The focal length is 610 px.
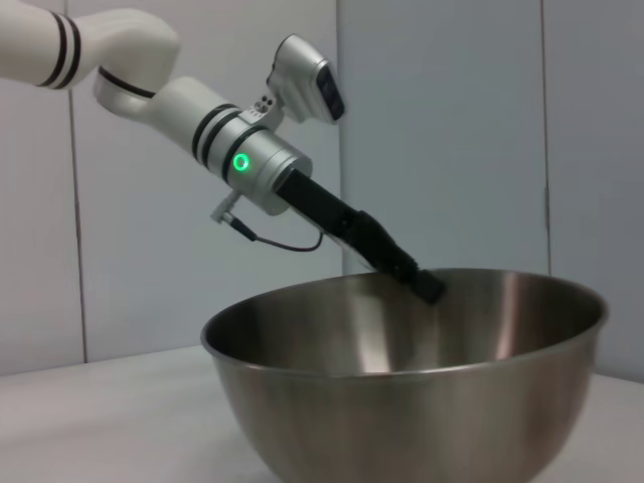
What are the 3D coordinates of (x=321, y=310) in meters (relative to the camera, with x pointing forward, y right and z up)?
(0.470, -0.006, -0.052)

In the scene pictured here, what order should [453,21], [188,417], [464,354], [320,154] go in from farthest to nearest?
[320,154] → [453,21] → [188,417] → [464,354]

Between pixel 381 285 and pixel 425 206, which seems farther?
pixel 425 206

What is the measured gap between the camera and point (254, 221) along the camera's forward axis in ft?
3.037

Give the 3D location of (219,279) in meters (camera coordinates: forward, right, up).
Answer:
(0.896, -0.160, -0.053)

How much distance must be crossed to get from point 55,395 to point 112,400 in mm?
73

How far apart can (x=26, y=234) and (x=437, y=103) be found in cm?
55.3

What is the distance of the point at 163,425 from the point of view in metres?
0.526

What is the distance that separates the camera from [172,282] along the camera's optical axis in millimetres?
855

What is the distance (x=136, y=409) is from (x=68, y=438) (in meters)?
0.078

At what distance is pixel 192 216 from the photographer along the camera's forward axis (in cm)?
87.0

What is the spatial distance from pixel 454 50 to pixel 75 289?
577mm

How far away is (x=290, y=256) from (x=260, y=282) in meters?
0.067

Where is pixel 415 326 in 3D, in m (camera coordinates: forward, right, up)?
(0.465, 0.066, -0.064)

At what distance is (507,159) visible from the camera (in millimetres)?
740

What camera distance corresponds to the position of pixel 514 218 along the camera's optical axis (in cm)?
73.9

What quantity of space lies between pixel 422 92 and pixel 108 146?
431 millimetres

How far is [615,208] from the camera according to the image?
630 mm

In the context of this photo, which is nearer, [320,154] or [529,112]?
[529,112]

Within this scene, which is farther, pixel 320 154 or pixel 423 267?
pixel 320 154

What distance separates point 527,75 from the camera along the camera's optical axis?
2.317 feet

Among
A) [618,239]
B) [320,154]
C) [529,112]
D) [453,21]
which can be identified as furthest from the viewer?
[320,154]

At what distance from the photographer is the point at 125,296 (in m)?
0.819
